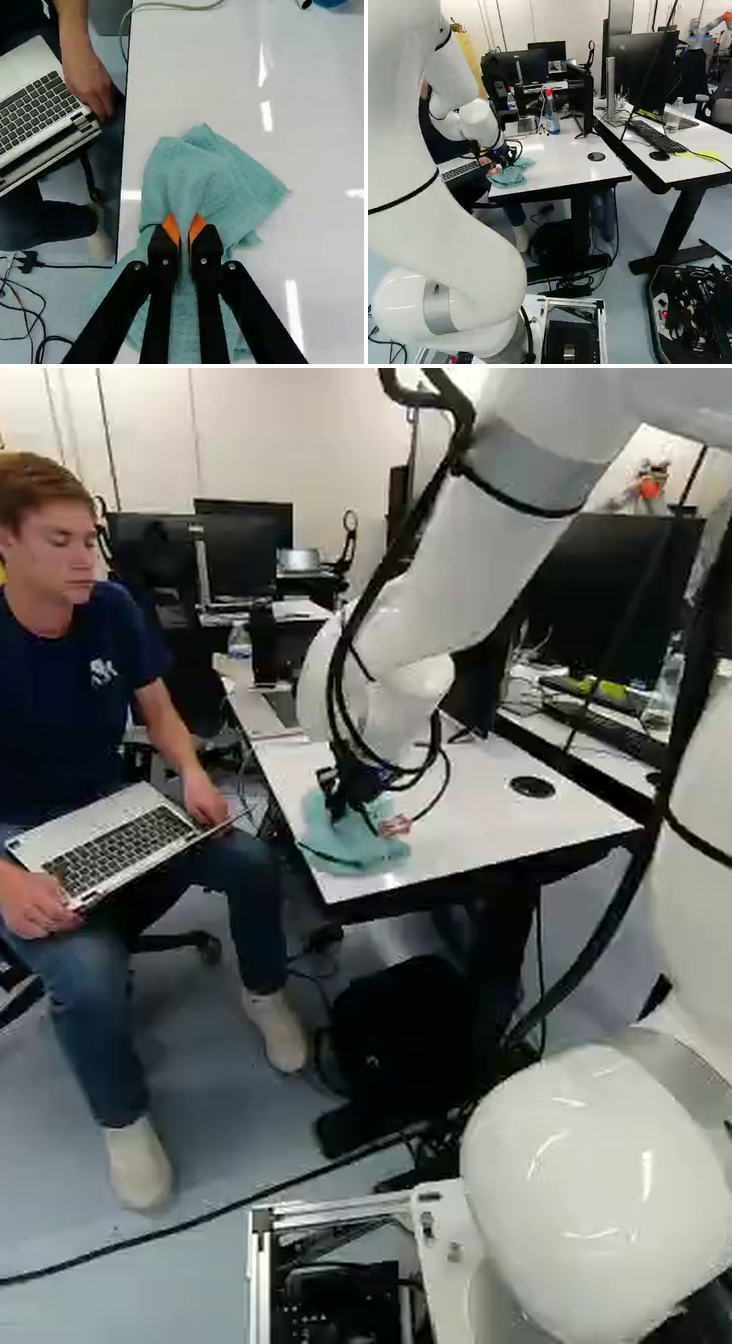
The glossy white table at (335, 265) or the spot at pixel (26, 258): which one is nearer the camera? -> the glossy white table at (335, 265)
Identify whichever of the spot at pixel (56, 331) and the silver laptop at (15, 117) lies farther from the camera. -> the spot at pixel (56, 331)
Find the distance between the spot at pixel (356, 221) and the camera. Roughly is fine. Don't use digits. -> two hundred eleven millimetres
How far is the spot at pixel (1, 271) from where the picture was taken? Roughly is fine. Don't use digits. -> nine hundred thirteen millimetres
Is it the case that the spot at pixel (40, 132) is closer to the camera than the spot at pixel (250, 319)? -> nope
Straight-line distance, the silver laptop at (15, 117) to the glossy white table at (335, 265)? Roughly is fine. Don't use digits. -> six hundred thirty-two millimetres
Could you estimate how far the spot at pixel (31, 185) is from the camera? Roughly is fine. Don't use digits. -> four hundred sixty-seven millimetres
